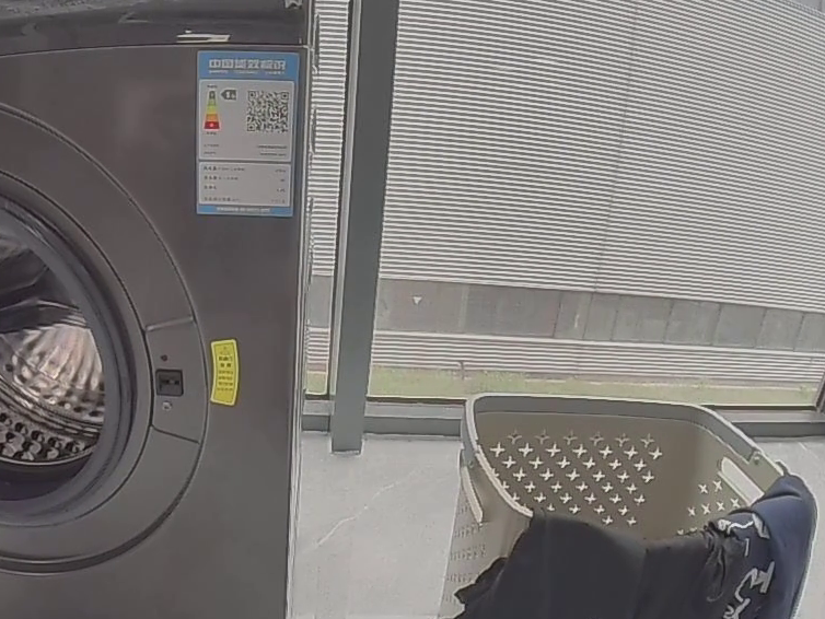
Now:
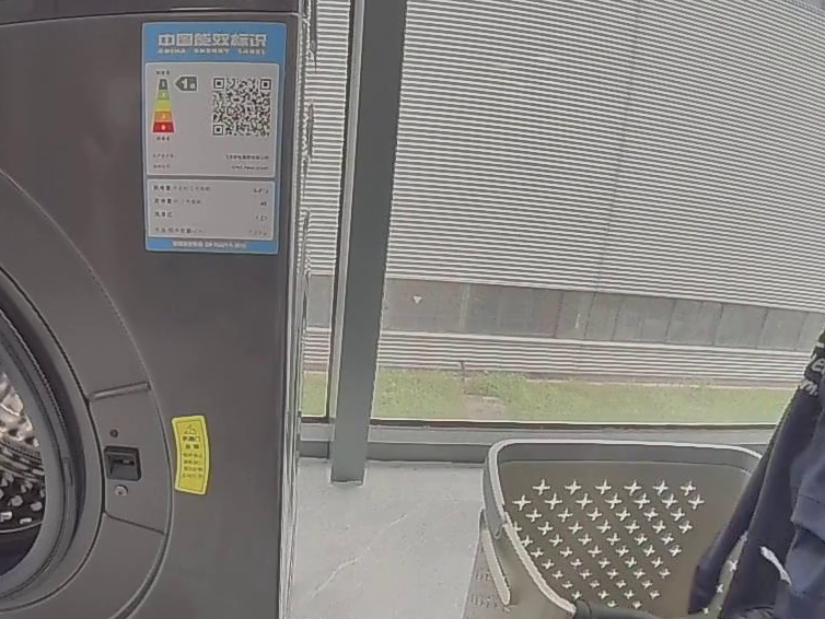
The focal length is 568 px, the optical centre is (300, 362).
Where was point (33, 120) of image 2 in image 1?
[115, 118]
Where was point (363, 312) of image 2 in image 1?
[360, 298]
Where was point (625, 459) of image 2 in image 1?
[588, 412]
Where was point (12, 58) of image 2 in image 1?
[100, 72]
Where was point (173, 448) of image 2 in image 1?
[210, 368]
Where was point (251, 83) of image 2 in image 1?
[275, 94]
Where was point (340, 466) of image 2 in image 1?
[340, 437]
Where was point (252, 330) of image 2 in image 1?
[273, 273]
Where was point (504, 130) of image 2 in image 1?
[488, 130]
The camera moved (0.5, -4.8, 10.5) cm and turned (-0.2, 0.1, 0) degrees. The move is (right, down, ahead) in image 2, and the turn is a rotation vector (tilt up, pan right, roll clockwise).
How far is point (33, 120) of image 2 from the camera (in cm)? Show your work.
In image 1: (115, 118)
Lens distortion: too large to triangulate
Depth ~ 25.1 cm
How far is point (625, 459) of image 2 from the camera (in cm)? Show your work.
In image 1: (588, 412)
Lens distortion: too large to triangulate
Depth ~ 59.6 cm
